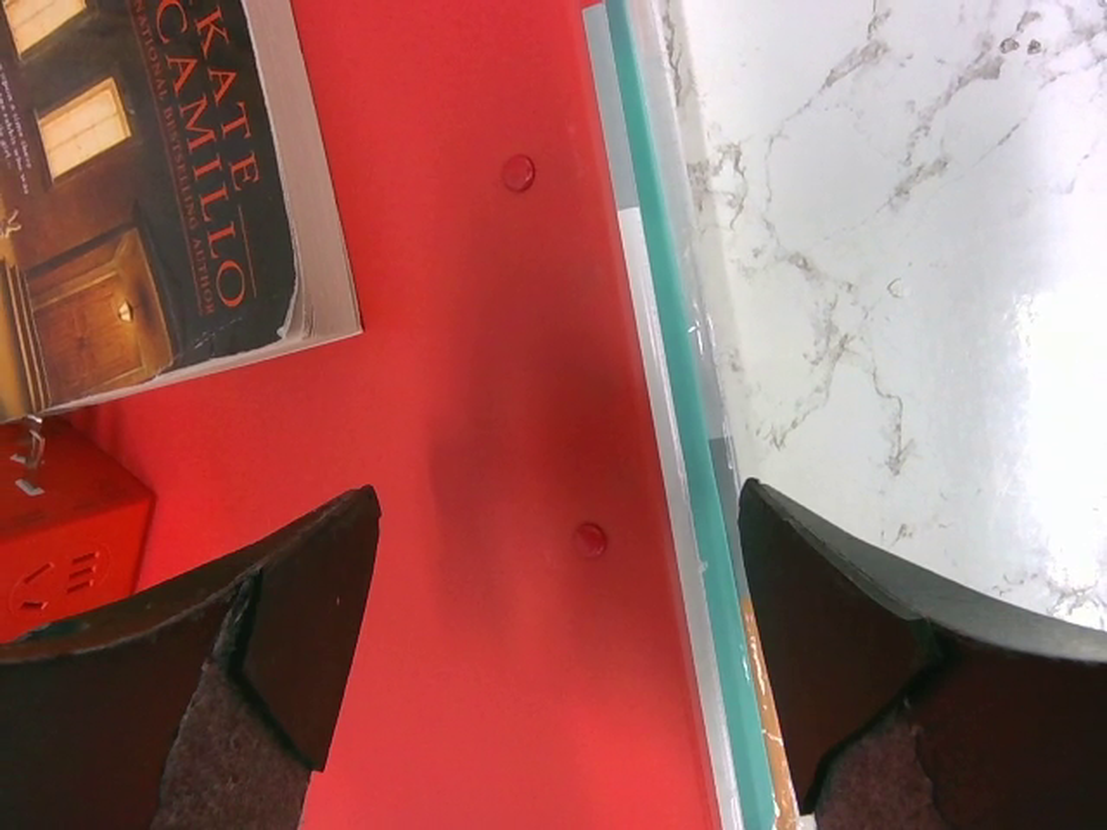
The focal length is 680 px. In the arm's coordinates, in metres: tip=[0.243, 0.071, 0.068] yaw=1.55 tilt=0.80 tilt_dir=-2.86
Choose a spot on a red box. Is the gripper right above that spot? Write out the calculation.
Red box: pixel (71, 540)
Spot straight below the gripper: (574, 487)
Error right in the image ≈ -0.171 m
Error up in the image ≈ -0.029 m
Image right, in the arm's axes = (cos(yaw), sin(yaw)) = (cos(1.55), sin(1.55)) = (0.021, 1.000)
Image up, in the arm's axes = (-sin(yaw), cos(yaw)) = (-1.000, 0.021)
Move = error right * image right + error up * image up = -0.171 * (0.021, 1.000) + (-0.029) * (-1.000, 0.021) = (0.025, -0.172) m
Goal = tip + move = (0.243, 0.071) + (0.025, -0.172) = (0.268, -0.101) m
Distance to move = sqrt(0.025^2 + (-0.172)^2) = 0.174 m
Lined up (within 0.02 m)? 0.174 >= 0.02, so no
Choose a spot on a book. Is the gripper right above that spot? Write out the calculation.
Book: pixel (175, 249)
Spot straight below the gripper: (574, 487)
Error right in the image ≈ -0.114 m
Error up in the image ≈ 0.061 m
Image right, in the arm's axes = (cos(yaw), sin(yaw)) = (cos(1.55), sin(1.55)) = (0.021, 1.000)
Image up, in the arm's axes = (-sin(yaw), cos(yaw)) = (-1.000, 0.021)
Move = error right * image right + error up * image up = -0.114 * (0.021, 1.000) + 0.061 * (-1.000, 0.021) = (-0.063, -0.113) m
Goal = tip + move = (0.243, 0.071) + (-0.063, -0.113) = (0.180, -0.042) m
Distance to move = sqrt((-0.063)^2 + (-0.113)^2) = 0.129 m
Lined up (within 0.02 m)? 0.129 >= 0.02, so no
